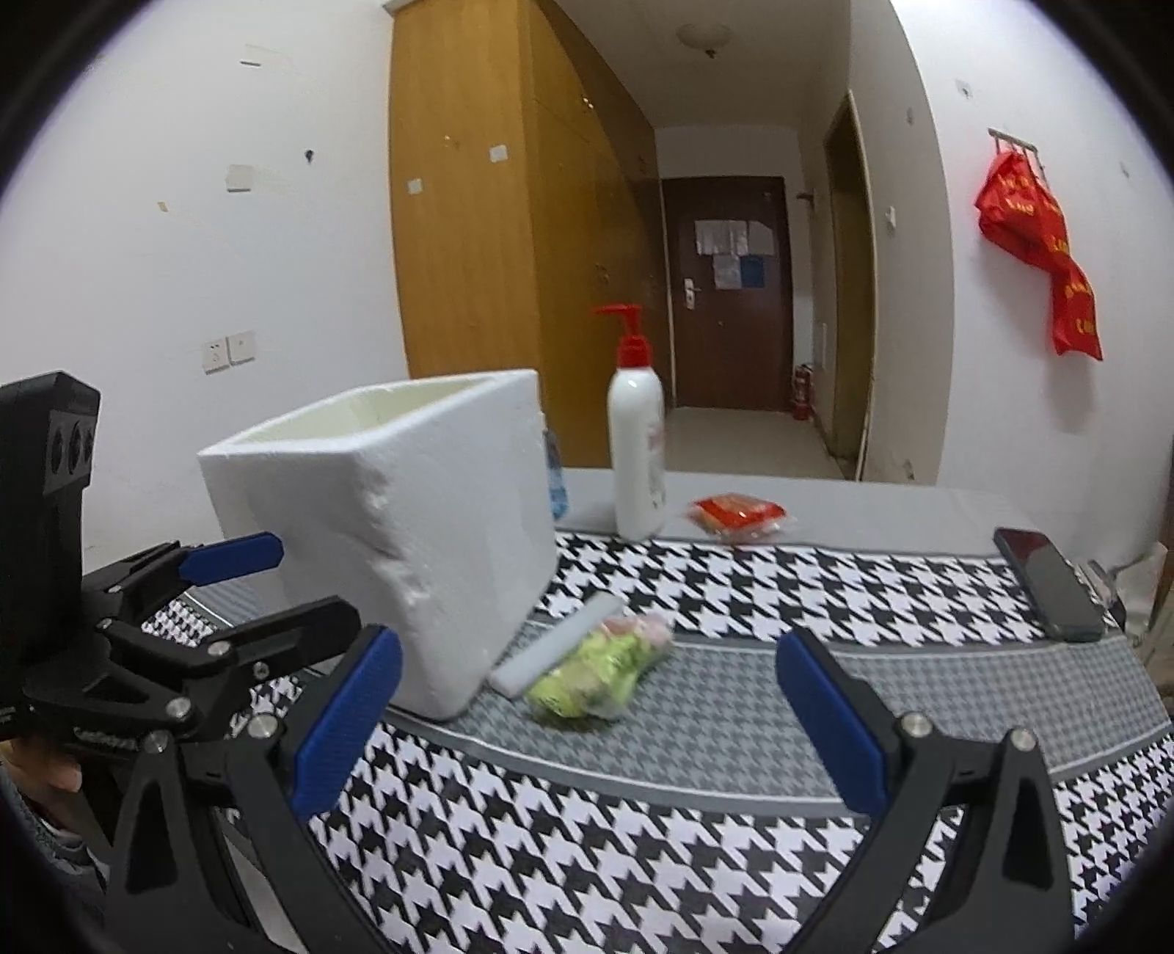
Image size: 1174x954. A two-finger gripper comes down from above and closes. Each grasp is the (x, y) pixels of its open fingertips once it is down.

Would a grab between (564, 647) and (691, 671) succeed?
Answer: Yes

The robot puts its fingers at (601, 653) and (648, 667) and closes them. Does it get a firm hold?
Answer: No

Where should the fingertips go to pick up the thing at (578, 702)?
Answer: [[570, 649], [659, 704]]

